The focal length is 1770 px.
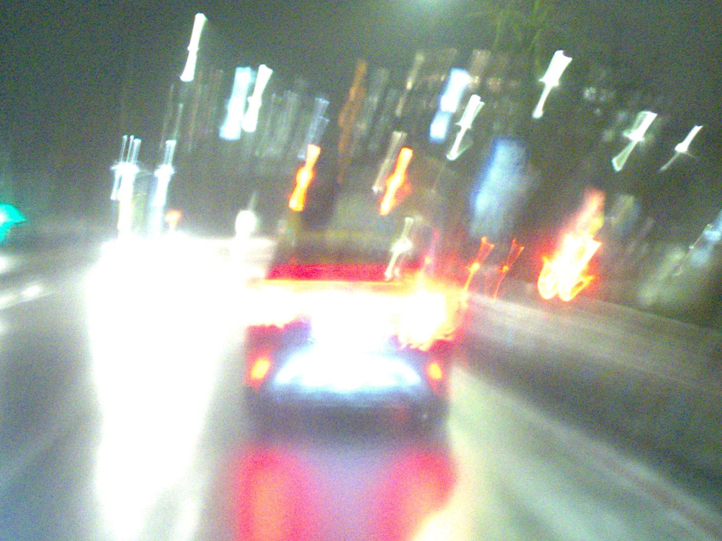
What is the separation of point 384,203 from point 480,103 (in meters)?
4.60

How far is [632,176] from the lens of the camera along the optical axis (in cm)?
6243

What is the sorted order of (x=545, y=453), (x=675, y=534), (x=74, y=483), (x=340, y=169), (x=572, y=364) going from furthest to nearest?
1. (x=340, y=169)
2. (x=572, y=364)
3. (x=545, y=453)
4. (x=74, y=483)
5. (x=675, y=534)

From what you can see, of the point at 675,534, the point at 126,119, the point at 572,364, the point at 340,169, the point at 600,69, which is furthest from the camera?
the point at 126,119

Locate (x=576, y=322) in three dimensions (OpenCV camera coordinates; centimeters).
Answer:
(240, 58, 1972)

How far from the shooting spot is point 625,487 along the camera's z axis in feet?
37.3

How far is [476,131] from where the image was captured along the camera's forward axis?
1493 inches

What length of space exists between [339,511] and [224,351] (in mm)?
1513

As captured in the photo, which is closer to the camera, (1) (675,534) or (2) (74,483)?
(1) (675,534)

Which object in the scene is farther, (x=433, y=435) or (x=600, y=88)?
(x=600, y=88)

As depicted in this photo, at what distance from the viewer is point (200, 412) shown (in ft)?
44.5

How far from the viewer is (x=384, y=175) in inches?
1398

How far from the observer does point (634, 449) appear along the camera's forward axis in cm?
1291

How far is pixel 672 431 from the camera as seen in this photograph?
1404 cm

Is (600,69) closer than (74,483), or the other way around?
(74,483)

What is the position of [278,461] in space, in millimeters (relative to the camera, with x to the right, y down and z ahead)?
(-624, 1443, 13422)

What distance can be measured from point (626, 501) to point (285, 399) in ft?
11.4

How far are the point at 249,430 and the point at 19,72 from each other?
26.9 meters

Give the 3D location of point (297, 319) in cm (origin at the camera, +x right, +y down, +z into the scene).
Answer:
(-49, 38, 1359)

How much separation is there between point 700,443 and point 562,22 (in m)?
14.0

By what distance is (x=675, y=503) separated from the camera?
10432 mm

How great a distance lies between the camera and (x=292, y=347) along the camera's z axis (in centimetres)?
1361

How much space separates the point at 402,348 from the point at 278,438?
1.17 meters
